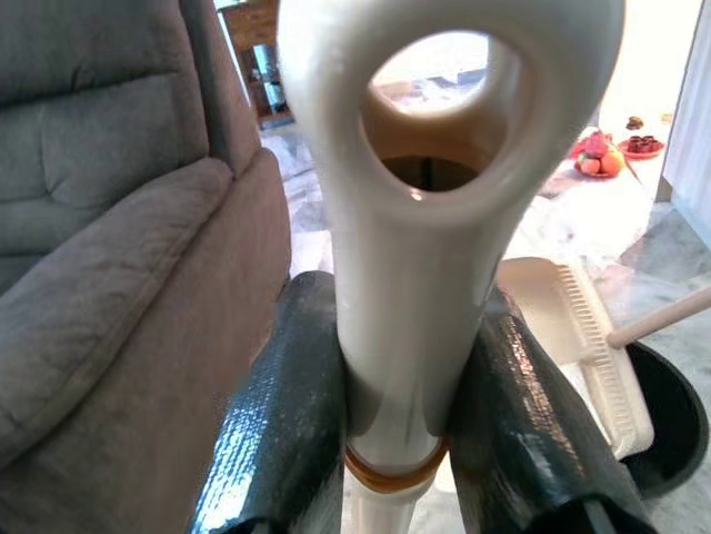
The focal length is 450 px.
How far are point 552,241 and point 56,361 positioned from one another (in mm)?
1274

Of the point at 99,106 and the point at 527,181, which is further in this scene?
the point at 99,106

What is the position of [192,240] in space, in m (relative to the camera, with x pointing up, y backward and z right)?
(0.045, -0.829, -0.304)

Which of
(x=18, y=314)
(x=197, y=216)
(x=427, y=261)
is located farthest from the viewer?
(x=197, y=216)

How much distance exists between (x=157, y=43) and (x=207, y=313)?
517 mm

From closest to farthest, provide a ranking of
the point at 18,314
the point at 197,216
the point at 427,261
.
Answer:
the point at 427,261, the point at 18,314, the point at 197,216

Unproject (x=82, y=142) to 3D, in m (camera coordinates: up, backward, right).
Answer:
(0.241, -0.891, -0.545)

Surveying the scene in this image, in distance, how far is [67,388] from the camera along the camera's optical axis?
52.8cm

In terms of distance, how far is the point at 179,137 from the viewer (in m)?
0.905

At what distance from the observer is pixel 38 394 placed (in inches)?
19.78

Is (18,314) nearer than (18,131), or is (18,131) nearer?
(18,314)

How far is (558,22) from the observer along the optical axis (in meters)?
0.052

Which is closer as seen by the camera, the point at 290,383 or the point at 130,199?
the point at 290,383

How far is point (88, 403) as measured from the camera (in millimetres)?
560

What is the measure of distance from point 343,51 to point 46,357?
0.618m

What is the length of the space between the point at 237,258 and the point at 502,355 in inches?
36.67

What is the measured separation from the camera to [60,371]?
0.531 metres

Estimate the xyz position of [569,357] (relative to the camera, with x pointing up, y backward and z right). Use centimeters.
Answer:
(-10.7, -52.7, 24.4)

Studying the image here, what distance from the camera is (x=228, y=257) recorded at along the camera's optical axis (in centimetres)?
92.0

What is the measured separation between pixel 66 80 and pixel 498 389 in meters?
1.061

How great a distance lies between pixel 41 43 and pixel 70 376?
2.183 feet

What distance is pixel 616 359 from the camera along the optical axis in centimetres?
53.6

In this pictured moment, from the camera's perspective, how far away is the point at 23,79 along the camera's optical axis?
877 millimetres
